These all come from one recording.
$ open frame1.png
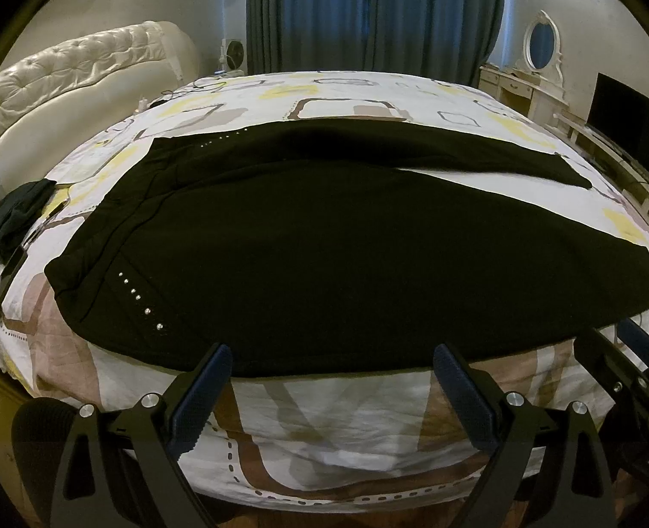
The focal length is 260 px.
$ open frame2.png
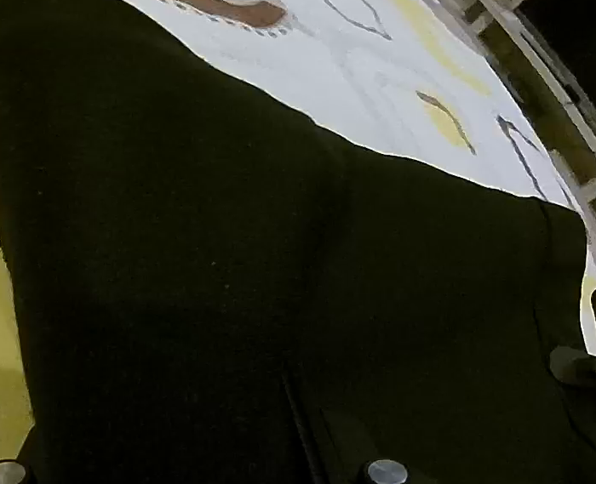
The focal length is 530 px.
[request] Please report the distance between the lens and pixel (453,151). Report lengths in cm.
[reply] 47.4
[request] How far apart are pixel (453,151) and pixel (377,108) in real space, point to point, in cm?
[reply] 11.5
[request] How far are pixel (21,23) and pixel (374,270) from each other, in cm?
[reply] 11.9
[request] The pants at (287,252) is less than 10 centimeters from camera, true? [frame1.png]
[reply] No.
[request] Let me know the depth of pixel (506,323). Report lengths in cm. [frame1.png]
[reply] 14.0
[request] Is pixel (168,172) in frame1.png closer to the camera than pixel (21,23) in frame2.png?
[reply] No.
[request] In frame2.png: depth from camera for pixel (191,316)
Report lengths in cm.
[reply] 9.8
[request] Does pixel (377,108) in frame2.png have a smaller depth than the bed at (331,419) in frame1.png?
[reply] No.
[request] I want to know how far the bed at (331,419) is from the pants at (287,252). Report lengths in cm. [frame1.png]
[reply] 11.3
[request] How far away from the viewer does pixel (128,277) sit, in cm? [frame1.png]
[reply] 16.4
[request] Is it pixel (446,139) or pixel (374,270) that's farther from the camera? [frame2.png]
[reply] pixel (446,139)
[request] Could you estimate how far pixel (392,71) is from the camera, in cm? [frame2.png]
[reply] 49.5
